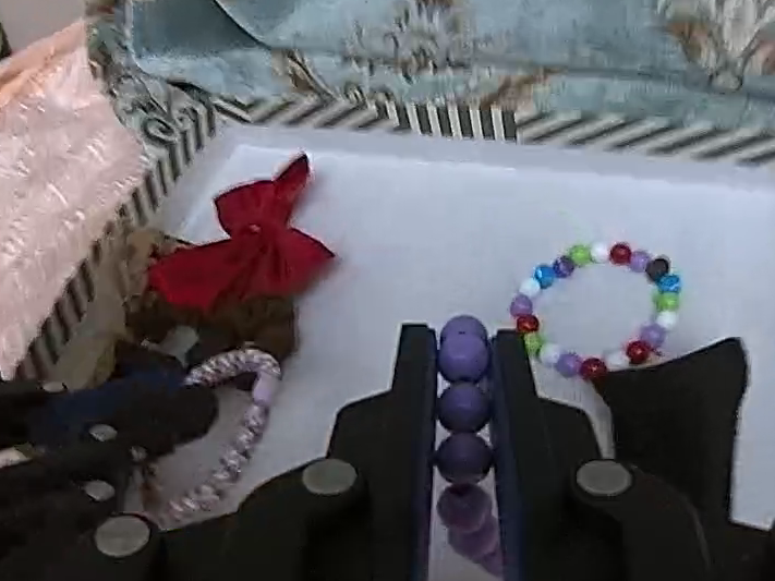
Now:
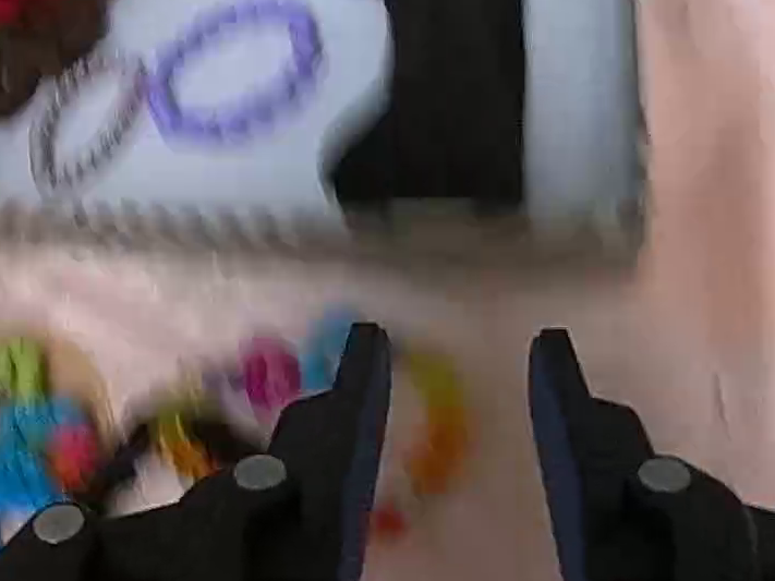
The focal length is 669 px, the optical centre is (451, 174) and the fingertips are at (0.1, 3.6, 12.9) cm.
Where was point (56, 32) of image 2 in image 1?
[244, 326]
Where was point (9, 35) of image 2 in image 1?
[192, 319]
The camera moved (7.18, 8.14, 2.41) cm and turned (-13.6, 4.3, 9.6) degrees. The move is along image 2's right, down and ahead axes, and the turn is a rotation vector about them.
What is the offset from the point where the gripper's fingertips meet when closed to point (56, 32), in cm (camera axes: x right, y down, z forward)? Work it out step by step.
Same point in image 1: (244, 326)
Lens distortion: too large to triangulate
Depth by eye: about 24.5 cm
Right of the camera: about -16.9 cm
Down from the camera: about -6.1 cm
Offset = (right, down, depth) - fingertips = (-16.9, -6.1, 24.5) - (0.1, 3.6, 12.9) = (-17.0, -9.7, 11.6) cm
Would the fingertips close on that exact spot? no
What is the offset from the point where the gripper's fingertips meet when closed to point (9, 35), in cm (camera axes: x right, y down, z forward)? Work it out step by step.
Same point in image 1: (192, 319)
Lens distortion: too large to triangulate
Depth by eye: about 25.2 cm
Right of the camera: about -20.2 cm
Down from the camera: about -6.3 cm
Offset = (right, down, depth) - fingertips = (-20.2, -6.3, 25.2) - (0.1, 3.6, 12.9) = (-20.3, -9.9, 12.3) cm
Would the fingertips close on that exact spot? no
